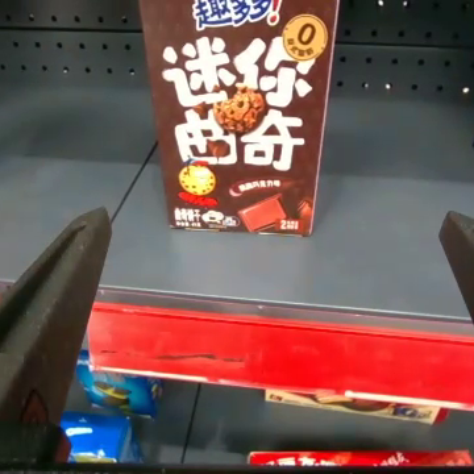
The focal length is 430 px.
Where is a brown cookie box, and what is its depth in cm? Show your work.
Position in the image: (238, 112)
Endpoints: (156, 117), (324, 117)
Size in the image = 324 - 156 = 168 px
True size ~ 9.6 cm
Depth = focal length * true size / size in the image = 430 * 9.6 / 168 = 24.6 cm
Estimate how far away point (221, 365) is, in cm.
24.4
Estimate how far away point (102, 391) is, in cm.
62.1
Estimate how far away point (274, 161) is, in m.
0.25
